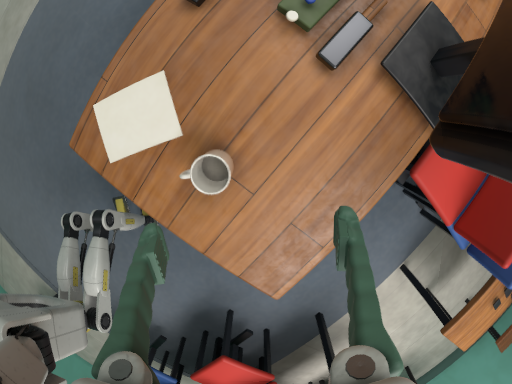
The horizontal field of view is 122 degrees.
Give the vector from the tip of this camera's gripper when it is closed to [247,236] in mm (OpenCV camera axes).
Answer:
(-18, 93, 491)

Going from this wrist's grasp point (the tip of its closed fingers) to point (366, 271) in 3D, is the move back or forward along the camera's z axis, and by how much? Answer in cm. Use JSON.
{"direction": "back", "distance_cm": 7.3}

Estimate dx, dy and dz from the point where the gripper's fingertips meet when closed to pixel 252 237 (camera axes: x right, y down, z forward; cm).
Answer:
(-0.4, 9.6, 49.2)

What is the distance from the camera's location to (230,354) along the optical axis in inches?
59.61

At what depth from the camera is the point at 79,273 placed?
2.849ft

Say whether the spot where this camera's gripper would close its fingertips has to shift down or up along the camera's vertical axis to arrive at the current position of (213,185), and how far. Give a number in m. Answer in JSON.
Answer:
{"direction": "up", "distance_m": 0.047}

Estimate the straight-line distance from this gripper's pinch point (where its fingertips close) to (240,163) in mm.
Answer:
442

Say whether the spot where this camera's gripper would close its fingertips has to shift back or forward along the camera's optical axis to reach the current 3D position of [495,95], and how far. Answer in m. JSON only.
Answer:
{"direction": "forward", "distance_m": 0.020}

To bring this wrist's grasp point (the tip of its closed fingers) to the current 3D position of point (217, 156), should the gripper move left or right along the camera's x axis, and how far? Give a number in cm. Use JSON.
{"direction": "left", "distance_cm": 7.5}

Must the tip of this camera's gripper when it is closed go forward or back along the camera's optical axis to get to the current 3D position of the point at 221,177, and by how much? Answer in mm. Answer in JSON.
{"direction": "forward", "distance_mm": 434}

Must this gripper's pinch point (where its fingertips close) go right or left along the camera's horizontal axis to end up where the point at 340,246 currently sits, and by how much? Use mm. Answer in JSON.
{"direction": "right", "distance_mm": 55}

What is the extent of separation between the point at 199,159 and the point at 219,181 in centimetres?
10.0

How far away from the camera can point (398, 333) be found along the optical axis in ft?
6.075

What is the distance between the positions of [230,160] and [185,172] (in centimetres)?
11.3

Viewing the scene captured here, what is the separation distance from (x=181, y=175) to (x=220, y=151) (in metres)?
0.109

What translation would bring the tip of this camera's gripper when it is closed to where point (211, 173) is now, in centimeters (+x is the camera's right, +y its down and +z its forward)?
(-10.7, -7.8, 43.0)

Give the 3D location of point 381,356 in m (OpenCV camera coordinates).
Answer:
(0.038, 0.050, 0.055)

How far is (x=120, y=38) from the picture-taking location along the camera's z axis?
109.6 cm

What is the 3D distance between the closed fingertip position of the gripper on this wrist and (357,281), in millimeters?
94

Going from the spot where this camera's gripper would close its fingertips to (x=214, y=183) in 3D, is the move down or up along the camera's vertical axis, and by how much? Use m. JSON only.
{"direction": "up", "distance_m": 0.052}
